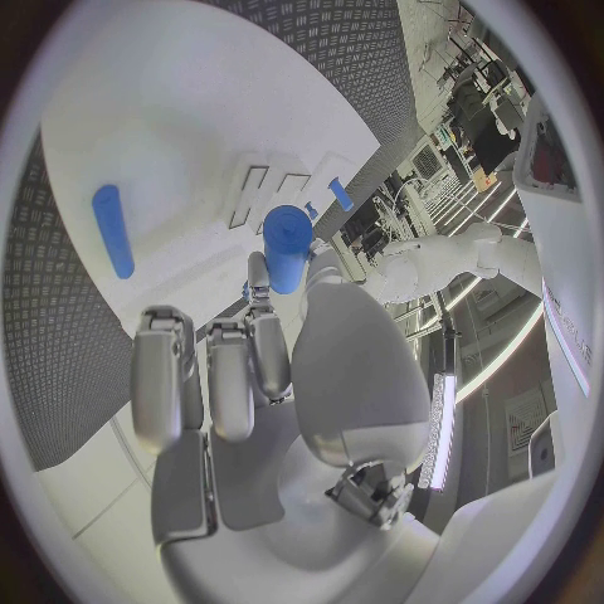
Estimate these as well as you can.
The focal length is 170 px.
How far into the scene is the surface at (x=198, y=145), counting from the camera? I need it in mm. Approx. 70 millimetres.
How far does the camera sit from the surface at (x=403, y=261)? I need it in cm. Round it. Approx. 32 centimetres.
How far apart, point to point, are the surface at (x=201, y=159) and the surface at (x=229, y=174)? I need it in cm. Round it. Approx. 3 centimetres.
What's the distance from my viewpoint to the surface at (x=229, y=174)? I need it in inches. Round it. Approx. 4 inches.
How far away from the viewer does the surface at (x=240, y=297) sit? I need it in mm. Approx. 413 millimetres.
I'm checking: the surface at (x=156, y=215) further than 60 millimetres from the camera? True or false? True.
